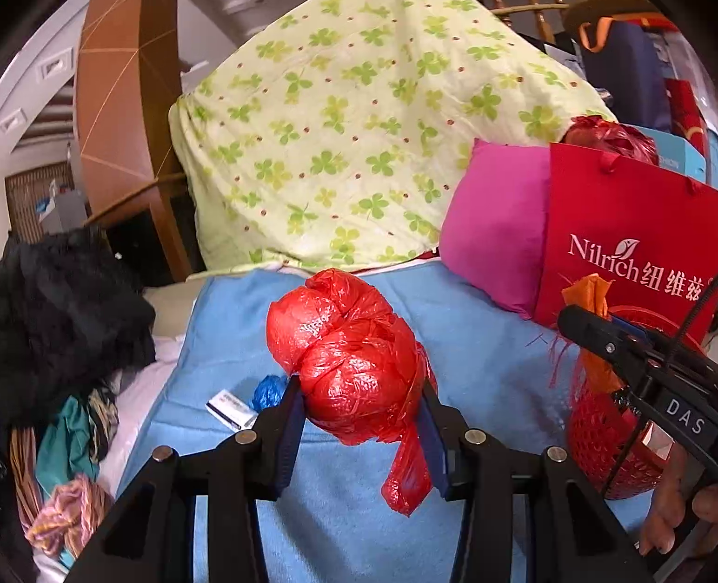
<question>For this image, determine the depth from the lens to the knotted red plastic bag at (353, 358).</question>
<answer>0.097 m</answer>
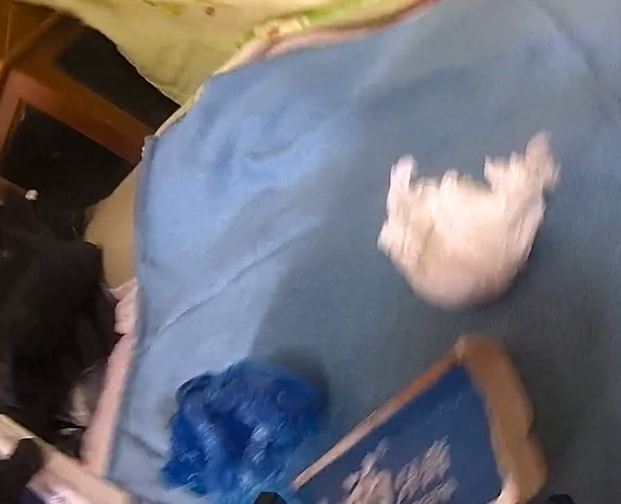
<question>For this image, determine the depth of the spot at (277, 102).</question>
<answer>0.460 m</answer>
